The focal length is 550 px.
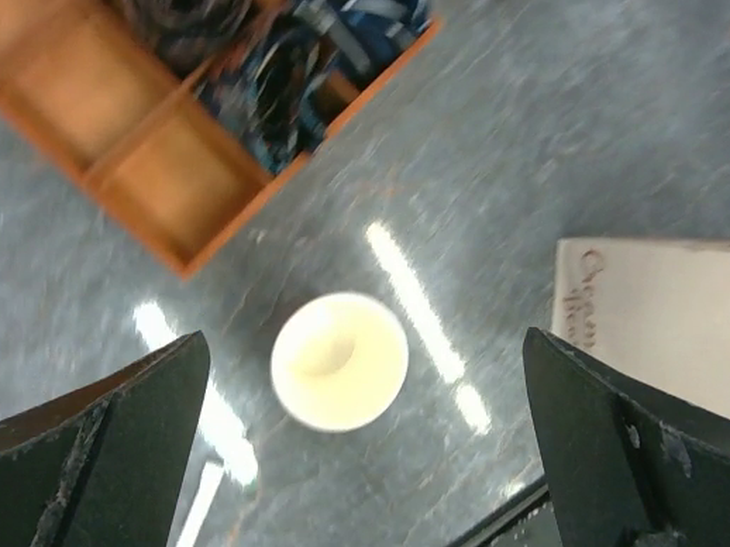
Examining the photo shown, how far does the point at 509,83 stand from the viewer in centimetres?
47.3

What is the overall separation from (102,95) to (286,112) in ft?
0.452

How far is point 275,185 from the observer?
37.9cm

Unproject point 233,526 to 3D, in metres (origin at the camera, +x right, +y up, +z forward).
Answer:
(-0.104, -0.200, 0.435)

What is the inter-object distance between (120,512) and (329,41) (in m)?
0.322

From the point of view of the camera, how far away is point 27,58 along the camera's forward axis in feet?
1.188

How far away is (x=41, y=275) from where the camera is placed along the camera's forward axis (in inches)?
15.22

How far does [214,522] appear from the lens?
43.1 cm

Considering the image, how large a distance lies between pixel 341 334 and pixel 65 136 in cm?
23.6

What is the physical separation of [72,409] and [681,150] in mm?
578

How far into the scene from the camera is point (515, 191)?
481 millimetres

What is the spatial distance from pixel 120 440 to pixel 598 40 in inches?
20.77

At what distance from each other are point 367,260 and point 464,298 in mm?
93

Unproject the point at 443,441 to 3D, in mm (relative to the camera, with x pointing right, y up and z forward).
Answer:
(68, -146, 478)

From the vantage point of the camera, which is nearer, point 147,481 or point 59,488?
point 59,488

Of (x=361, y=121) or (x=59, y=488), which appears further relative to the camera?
(x=361, y=121)

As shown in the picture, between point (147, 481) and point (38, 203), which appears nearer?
point (147, 481)

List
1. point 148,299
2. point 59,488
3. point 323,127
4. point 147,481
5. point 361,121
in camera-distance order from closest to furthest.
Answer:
point 59,488 < point 147,481 < point 323,127 < point 148,299 < point 361,121

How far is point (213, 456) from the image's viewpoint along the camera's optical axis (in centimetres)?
42.7

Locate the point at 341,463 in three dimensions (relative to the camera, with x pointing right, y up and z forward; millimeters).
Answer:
(-19, -156, 455)

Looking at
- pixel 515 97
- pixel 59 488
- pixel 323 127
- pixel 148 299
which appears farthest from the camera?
pixel 515 97

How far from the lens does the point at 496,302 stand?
1.585ft

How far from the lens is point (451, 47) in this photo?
0.456 metres
